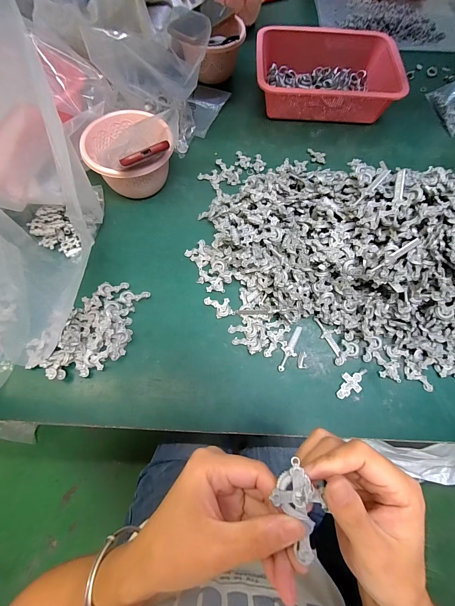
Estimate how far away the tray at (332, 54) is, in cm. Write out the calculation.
Edges: (255, 72), (408, 81)
True size ~ 34.2 cm
Apparent size = sqrt((408 - 255)**2 + (81 - 72)**2) = 153 px
Focal length ~ 280 px
Depth = focal length * true size / apparent size = 280 * 34.2 / 153 = 62.6 cm
